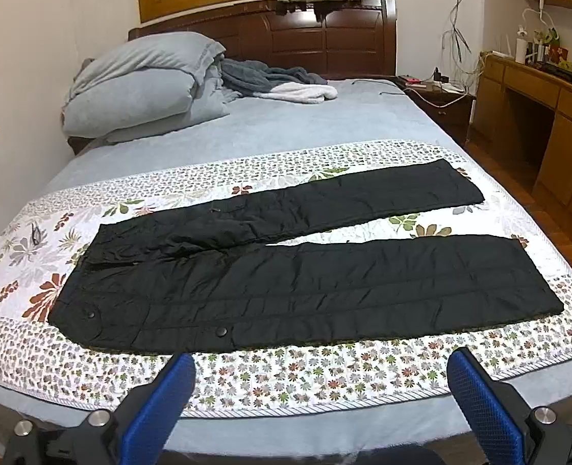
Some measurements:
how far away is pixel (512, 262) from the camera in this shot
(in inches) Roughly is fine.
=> The camera is 18 inches from pixel (512, 262).
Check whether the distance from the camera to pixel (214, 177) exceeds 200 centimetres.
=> no
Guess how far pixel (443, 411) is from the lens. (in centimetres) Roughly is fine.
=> It's 31 centimetres away.
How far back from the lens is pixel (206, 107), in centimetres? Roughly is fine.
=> Estimated at 133 centimetres.
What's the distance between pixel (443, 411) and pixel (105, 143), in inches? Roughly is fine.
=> Roughly 67 inches in a straight line.
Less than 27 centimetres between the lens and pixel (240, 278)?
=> no
